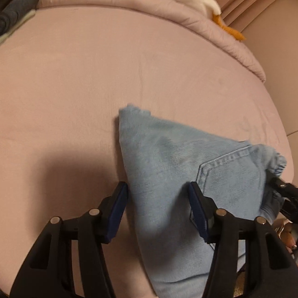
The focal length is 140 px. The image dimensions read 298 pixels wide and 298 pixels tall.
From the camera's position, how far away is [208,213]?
0.07 metres

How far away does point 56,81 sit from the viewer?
12.6 centimetres

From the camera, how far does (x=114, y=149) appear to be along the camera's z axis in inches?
5.10

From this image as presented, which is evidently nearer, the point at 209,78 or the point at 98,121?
the point at 98,121

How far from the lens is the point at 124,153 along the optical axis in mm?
118

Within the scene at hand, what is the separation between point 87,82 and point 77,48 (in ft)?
0.28

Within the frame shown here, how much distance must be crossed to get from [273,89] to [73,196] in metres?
1.39

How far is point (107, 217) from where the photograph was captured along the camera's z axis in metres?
0.07

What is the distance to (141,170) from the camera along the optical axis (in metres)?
0.11

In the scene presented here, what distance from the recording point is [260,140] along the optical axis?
0.918ft

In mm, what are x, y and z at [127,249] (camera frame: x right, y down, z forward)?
(-21, 88, 100)

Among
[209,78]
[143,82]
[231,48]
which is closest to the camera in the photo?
[143,82]

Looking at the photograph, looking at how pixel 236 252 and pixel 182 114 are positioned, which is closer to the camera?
pixel 236 252

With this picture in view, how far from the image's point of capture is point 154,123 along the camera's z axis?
13.2cm

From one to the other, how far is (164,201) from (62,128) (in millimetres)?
112

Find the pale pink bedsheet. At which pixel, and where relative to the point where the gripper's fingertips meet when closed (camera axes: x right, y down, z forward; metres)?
[68,91], offset (-0.100, -0.099, -0.001)

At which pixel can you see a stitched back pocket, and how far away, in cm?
[224,170], 13.5 cm

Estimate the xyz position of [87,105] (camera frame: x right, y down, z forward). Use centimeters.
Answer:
(-6.4, -4.5, 13.3)

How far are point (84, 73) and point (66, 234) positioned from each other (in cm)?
16.8
